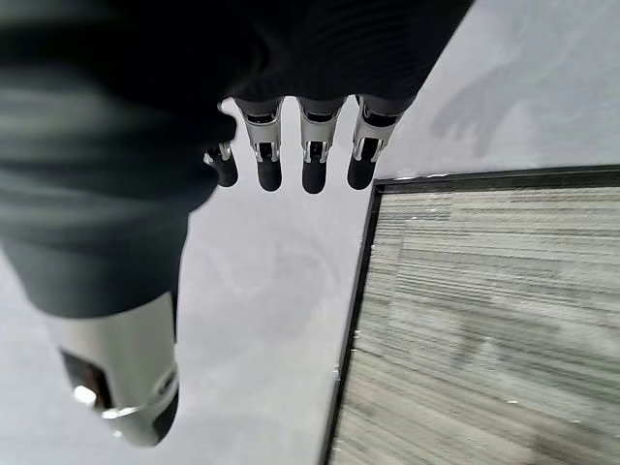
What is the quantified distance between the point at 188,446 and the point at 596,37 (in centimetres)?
65.7

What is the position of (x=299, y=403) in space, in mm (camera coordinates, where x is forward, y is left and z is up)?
(581, -8, -299)

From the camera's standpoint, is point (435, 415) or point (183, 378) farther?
point (435, 415)

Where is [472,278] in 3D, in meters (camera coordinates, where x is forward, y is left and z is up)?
(0.601, -0.348, -0.063)

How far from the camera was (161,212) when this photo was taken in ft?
0.198

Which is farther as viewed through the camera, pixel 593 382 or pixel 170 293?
pixel 593 382

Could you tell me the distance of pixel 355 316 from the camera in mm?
716

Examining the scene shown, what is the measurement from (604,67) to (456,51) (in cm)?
15.8

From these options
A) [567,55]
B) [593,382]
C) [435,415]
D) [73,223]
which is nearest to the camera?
[73,223]

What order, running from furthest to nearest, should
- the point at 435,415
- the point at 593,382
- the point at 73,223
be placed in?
1. the point at 435,415
2. the point at 593,382
3. the point at 73,223

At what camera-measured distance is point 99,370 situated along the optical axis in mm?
65

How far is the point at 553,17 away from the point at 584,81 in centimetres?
10.7

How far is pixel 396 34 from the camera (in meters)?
0.070

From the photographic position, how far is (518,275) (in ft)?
1.832

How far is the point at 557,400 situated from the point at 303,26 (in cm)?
64.9

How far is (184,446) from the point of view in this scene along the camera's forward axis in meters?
0.395

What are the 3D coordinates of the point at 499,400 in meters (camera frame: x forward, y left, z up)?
(0.521, -0.348, -0.264)

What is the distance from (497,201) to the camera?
24.27 inches

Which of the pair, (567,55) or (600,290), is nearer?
(567,55)

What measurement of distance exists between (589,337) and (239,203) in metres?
0.580

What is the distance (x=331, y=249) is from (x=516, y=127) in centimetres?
35.7

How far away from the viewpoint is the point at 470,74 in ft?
1.264

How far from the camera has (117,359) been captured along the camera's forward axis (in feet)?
0.213
